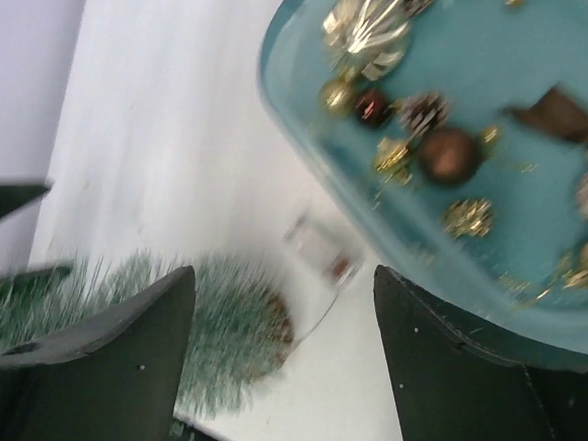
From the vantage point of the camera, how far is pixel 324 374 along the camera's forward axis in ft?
1.15

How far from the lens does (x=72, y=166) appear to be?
67.2 centimetres

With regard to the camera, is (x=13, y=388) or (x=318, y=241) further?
(x=318, y=241)

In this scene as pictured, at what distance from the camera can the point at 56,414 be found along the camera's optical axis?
59 mm

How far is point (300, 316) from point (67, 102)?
0.63 m

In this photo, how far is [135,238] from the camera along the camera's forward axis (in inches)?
21.22

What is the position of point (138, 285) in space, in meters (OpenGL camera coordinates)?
(-0.124, -0.052, -0.312)

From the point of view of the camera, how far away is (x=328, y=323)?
0.36m

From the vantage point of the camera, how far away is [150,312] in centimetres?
10.0

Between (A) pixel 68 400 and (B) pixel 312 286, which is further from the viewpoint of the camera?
(B) pixel 312 286

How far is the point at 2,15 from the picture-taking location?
707 mm

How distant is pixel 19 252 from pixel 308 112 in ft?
2.23

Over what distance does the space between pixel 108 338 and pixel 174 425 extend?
1.404 ft

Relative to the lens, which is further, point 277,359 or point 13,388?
point 277,359

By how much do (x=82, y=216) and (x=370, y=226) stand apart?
529 millimetres

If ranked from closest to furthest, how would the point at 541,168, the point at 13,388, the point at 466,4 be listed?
the point at 13,388 < the point at 541,168 < the point at 466,4

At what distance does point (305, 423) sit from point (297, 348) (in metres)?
0.07

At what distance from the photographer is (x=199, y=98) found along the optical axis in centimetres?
51.6

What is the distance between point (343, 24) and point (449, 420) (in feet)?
1.07

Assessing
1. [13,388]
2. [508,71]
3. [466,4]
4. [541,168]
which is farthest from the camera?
[466,4]

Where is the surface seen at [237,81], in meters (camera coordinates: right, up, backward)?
(-0.068, 0.168, -0.483)

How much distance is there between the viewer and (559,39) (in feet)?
0.96

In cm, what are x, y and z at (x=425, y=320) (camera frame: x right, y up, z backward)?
(3.1, -2.3, -9.2)
